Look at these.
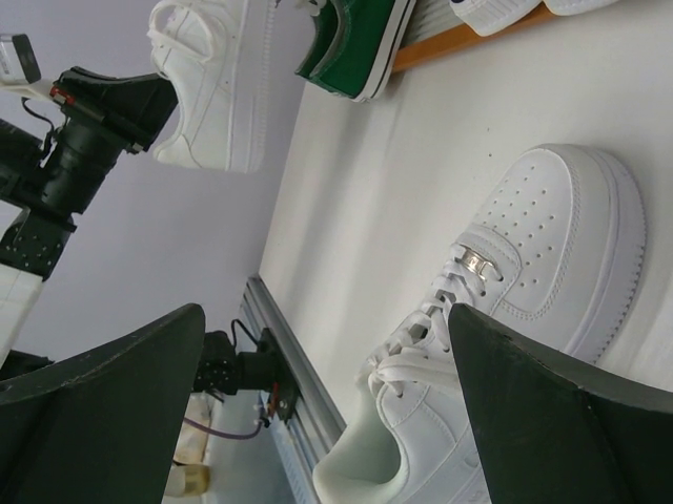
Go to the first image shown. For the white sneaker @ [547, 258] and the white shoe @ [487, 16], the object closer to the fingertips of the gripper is the white sneaker.
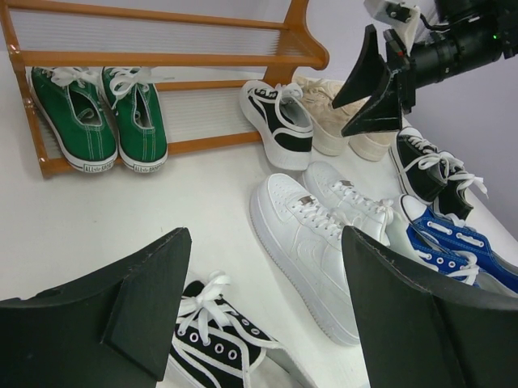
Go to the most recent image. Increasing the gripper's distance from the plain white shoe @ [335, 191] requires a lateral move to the left.
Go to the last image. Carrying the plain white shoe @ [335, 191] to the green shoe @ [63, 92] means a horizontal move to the left in the frame.
